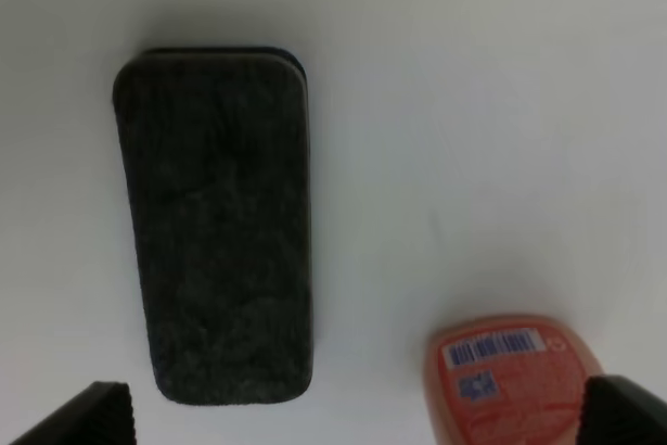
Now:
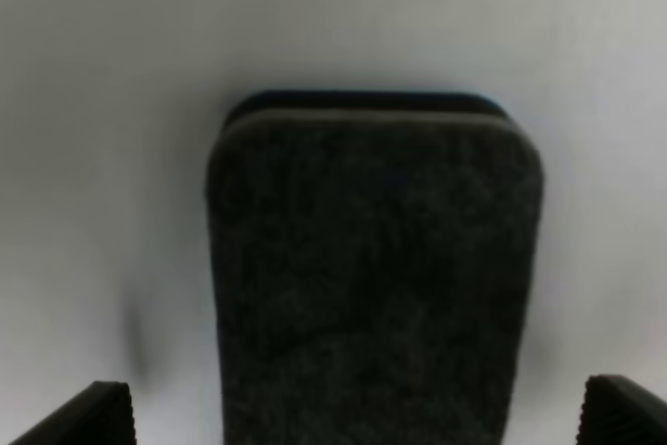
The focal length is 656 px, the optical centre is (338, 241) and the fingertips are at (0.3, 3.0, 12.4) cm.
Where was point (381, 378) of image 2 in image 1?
[228, 217]
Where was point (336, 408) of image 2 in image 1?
[204, 239]
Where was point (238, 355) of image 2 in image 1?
[140, 202]
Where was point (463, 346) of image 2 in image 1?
[274, 195]
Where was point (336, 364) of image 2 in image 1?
[201, 210]
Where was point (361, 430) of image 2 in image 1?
[221, 253]
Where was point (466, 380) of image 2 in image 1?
[279, 218]
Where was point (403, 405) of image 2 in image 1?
[243, 235]
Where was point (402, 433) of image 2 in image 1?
[245, 256]
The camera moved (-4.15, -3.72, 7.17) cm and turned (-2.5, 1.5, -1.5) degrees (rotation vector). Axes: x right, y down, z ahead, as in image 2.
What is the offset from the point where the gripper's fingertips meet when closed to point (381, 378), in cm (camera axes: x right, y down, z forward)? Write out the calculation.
Match in image 1: (228, 217)
Lens distortion: small
Without the rotation = (228, 217) rotated by (2.5, -1.5, 1.5) degrees = (211, 185)
Disparity in y = 185 - 378 = -193 px
Pixels from centre = 185 - 241 = -56 px
Depth = (focal length · move down - pixels from centre · move ahead) / disparity = (656 · (-3.72) - (-56) · 7.17) / (-193) = (-2440.32 - (-401.52)) / (-193) = -2038.8 / (-193) = 10.6 cm
Right of the camera = (x - centre x) · depth / focal length = (381 - 338) · 10.6 / 656 = 0.7 cm
Down from the camera = (y - centre y) · depth / focal length = (378 - 241) · 10.6 / 656 = 2.2 cm
Offset = (right, down, depth) - fingertips = (0.7, 2.2, 10.6) - (0.3, 3.0, 12.4) = (0.4, -0.8, -1.8) cm
Would the fingertips close on that exact spot? maybe
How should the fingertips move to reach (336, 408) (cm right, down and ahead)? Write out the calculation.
Match in image 1: (204, 239)
Lens distortion: small
Without the rotation = (204, 239) rotated by (2.5, -1.5, 1.5) degrees = (186, 207)
Disparity in y = 207 - 408 = -201 px
Pixels from centre = 207 - 241 = -34 px
Depth = (focal length · move down - pixels from centre · move ahead) / disparity = (656 · (-3.72) - (-34) · 7.17) / (-201) = (-2440.32 - (-243.78)) / (-201) = -2196.54 / (-201) = 10.9 cm
Right of the camera = (x - centre x) · depth / focal length = (336 - 338) · 10.9 / 656 = 0.0 cm
Down from the camera = (y - centre y) · depth / focal length = (408 - 241) · 10.9 / 656 = 2.8 cm
Offset = (right, down, depth) - fingertips = (0.0, 2.8, 10.9) - (0.3, 3.0, 12.4) = (-0.3, -0.2, -1.5) cm
Would the fingertips close on that exact spot? yes
